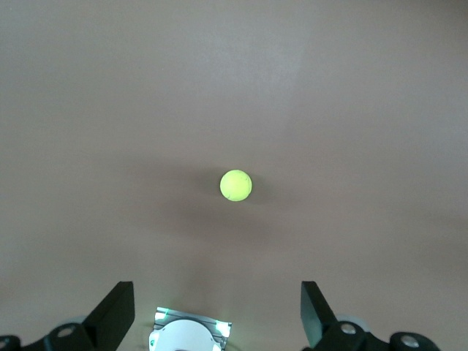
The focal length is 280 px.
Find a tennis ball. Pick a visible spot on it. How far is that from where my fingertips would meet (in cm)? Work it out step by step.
Where the fingertips would meet: at (218, 285), depth ~ 16.4 cm
Tennis ball: at (236, 182), depth ~ 57.8 cm
Forward = object depth - fingertip depth = 57.8 - 16.4 = 41.4 cm
Right of the fingertips ~ 1.1 cm
Down from the fingertips ~ -5.5 cm
Total distance = sqrt(forward**2 + right**2 + down**2) = sqrt(41.4**2 + 1.1**2 + (-5.5)**2) = 41.8 cm
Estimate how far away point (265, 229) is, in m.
0.651
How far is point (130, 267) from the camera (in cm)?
67.9
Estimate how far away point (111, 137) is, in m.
0.600
